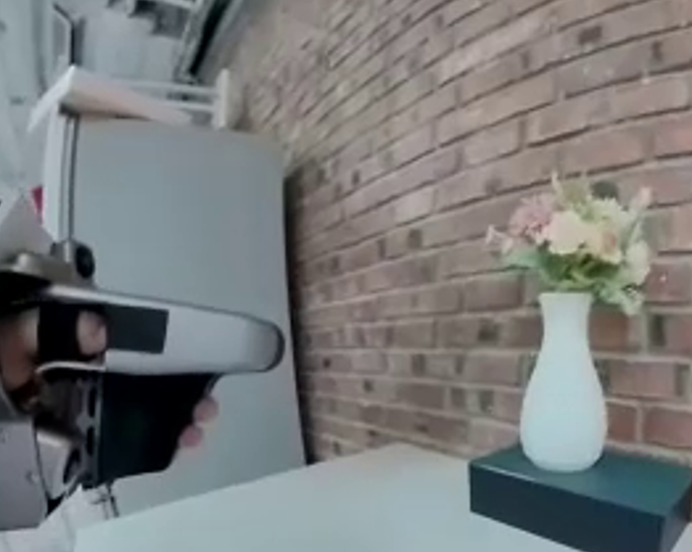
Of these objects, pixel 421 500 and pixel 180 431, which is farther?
pixel 421 500

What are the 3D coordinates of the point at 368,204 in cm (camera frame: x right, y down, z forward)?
(4.7, -15.8, 94.0)

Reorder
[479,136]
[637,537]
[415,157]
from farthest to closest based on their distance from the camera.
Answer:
1. [415,157]
2. [479,136]
3. [637,537]

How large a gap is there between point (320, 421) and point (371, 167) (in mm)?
689

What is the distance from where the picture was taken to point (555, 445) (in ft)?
1.20

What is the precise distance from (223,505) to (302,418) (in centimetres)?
69.2

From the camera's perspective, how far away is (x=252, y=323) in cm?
19.9

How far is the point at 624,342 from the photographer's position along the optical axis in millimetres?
426

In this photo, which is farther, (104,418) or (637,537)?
(637,537)

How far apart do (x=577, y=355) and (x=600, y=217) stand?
0.15 meters

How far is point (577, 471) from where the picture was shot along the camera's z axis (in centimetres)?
35.4

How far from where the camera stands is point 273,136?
1446 millimetres

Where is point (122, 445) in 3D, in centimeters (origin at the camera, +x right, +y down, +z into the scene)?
(-12.8, 8.2, 20.5)

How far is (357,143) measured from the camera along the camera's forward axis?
0.99m

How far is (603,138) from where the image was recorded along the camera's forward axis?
0.49 metres

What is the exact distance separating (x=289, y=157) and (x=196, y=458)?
90.2 centimetres

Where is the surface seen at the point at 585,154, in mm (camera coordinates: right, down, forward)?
(307, -187, 508)

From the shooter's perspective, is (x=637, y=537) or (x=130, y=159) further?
(x=130, y=159)

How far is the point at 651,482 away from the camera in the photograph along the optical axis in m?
0.30

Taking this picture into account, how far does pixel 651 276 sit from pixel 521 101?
34.3cm

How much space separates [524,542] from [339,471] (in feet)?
1.29

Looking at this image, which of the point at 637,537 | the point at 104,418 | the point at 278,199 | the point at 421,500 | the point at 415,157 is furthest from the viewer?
the point at 278,199

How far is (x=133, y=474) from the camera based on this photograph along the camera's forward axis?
20.7cm
